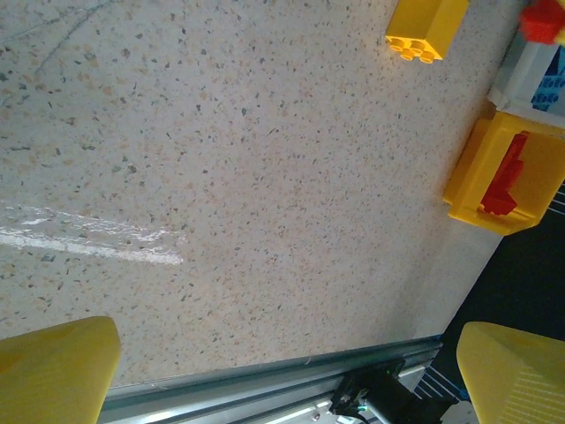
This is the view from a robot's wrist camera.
(1) What is the depth value of the spot at pixel <479, 153>?
A: 134mm
B: 601mm
C: 221mm
D: 365mm
Solution: D
(2) What's the z-distance of the spot at pixel <139, 67> from the camera?
A: 150mm
B: 325mm
Solution: A
(3) How far apart are the spot at pixel <479, 153> and the spot at pixel <441, 370> in real space, point to point?
A: 1222mm
B: 1745mm
C: 855mm
D: 598mm
Solution: D
